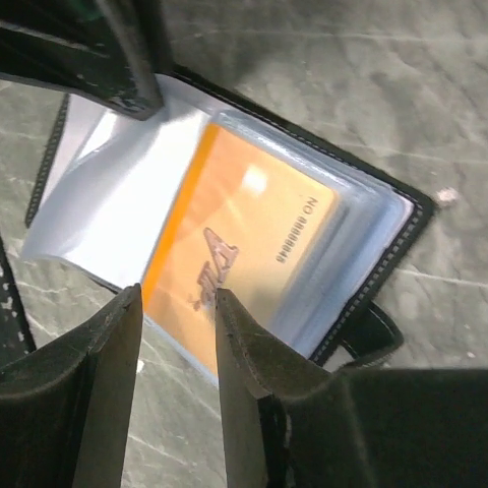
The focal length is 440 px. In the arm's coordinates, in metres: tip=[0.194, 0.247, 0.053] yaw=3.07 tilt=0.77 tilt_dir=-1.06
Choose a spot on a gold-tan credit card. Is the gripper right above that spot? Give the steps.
Gold-tan credit card: at (252, 208)
Going straight down, the gripper lands at: (206, 277)
Error right in the image ≈ 0.017 m
Error up in the image ≈ 0.028 m
Image right, in the arm's axes = (cos(yaw), sin(yaw)) = (cos(3.07), sin(3.07)) = (-0.997, 0.072)
Image up, in the arm's axes = (-sin(yaw), cos(yaw)) = (-0.072, -0.997)
Move = error right × image right + error up × image up = 0.017 × (-0.997, 0.072) + 0.028 × (-0.072, -0.997) = (-0.019, -0.027) m
New position = tip + move = (0.194, 0.247) + (-0.019, -0.027) = (0.175, 0.220) m
Length of the move = √((-0.019)² + (-0.027)²) = 0.033 m
Lined up (within 0.02 m)? 0.033 ≥ 0.02, so no
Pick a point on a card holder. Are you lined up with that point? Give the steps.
Card holder: at (117, 165)
Going straight down, the gripper lands at: (206, 277)
Error right in the image ≈ -0.047 m
Error up in the image ≈ 0.041 m
Image right, in the arm's axes = (cos(yaw), sin(yaw)) = (cos(3.07), sin(3.07)) = (-0.997, 0.072)
Image up, in the arm's axes = (-sin(yaw), cos(yaw)) = (-0.072, -0.997)
Move = error right × image right + error up × image up = -0.047 × (-0.997, 0.072) + 0.041 × (-0.072, -0.997) = (0.044, -0.044) m
New position = tip + move = (0.194, 0.247) + (0.044, -0.044) = (0.238, 0.203) m
Length of the move = √(0.044² + (-0.044)²) = 0.062 m
Lined up (within 0.02 m)? 0.062 ≥ 0.02, so no
